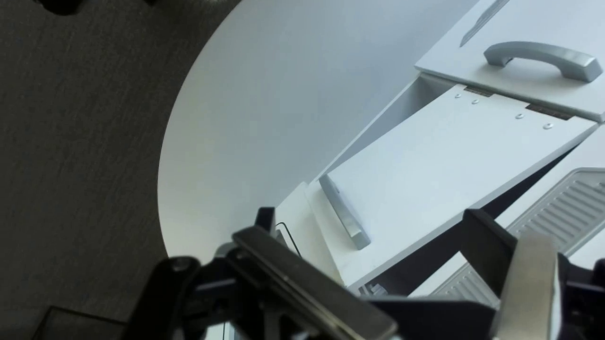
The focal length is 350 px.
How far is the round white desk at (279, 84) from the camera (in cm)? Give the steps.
Physical size ≈ 27.7 cm
Edges: (219, 26), (344, 148)
Apparent size = √((344 − 219)² + (148 − 26)²) = 175 px
Distance from the camera = focal length × physical size / apparent size = 350 × 27.7 / 175 = 55.4 cm
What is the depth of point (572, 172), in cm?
27.2
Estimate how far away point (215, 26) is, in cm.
114.4
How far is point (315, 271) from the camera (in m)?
0.095
